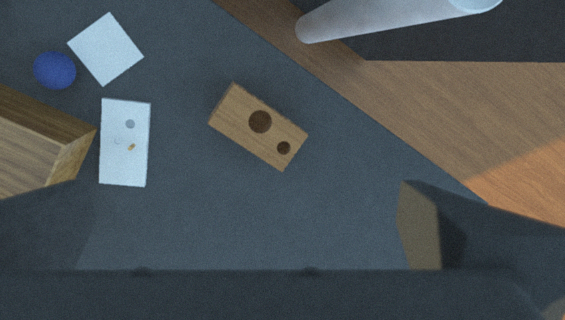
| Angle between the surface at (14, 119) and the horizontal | 89° |
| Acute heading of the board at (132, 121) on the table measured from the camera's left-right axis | 82° |
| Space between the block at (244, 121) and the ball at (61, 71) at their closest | 13.9 cm |
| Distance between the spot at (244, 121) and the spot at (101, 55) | 16.7 cm |
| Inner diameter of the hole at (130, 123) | 1.0 cm |
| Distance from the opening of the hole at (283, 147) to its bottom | 2.2 cm |
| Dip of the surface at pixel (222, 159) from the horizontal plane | 0° |
